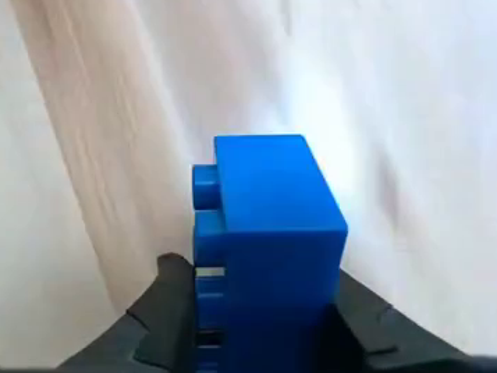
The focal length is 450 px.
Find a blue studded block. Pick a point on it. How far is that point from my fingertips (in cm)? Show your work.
Where the fingertips would meet: at (233, 276), depth ≈ 10.9 cm
Blue studded block: at (272, 227), depth ≈ 7.4 cm
Ahead = object depth - fingertip depth = 7.4 - 10.9 = -3.5 cm
Right of the fingertips ≈ 0.3 cm
Down from the fingertips ≈ -1.4 cm
Total distance = √(ahead² + right² + down²) = √((-3.5)² + 0.3² + (-1.4)²) = 3.8 cm
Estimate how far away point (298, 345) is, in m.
0.085
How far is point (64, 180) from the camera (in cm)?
15.8
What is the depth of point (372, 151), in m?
0.154
